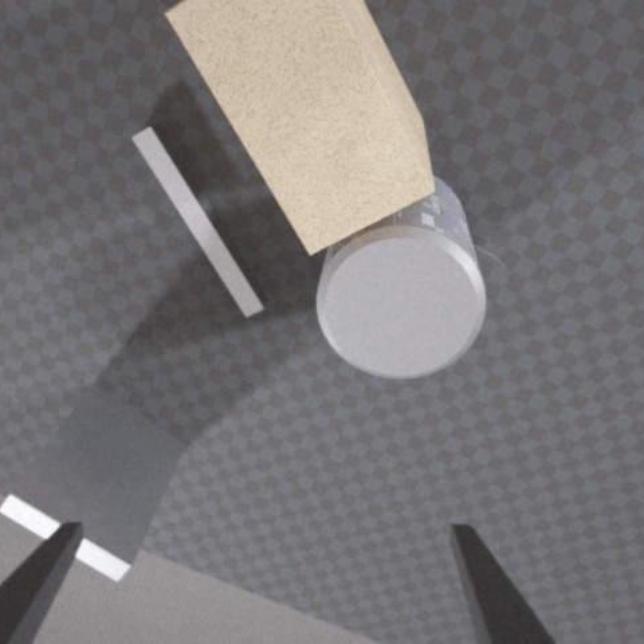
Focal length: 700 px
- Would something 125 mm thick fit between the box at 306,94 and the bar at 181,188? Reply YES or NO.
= NO
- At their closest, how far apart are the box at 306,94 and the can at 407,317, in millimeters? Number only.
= 12
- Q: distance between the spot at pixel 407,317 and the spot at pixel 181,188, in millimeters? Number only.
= 160
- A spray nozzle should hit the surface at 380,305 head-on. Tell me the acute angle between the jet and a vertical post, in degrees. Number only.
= 0
